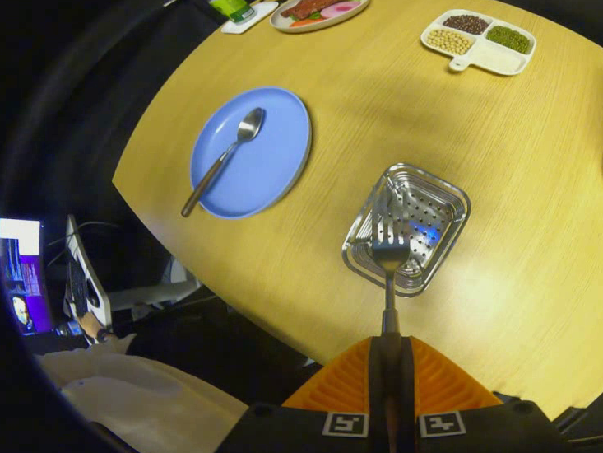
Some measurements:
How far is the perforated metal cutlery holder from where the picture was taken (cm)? 25.0
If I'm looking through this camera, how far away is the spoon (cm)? 37.5
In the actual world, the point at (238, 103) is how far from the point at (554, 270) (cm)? 49.2
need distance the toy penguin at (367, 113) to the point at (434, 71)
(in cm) No toy penguin in view.
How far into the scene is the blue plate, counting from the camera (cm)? 34.5
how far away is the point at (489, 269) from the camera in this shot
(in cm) 23.0
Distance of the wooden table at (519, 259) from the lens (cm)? 21.5
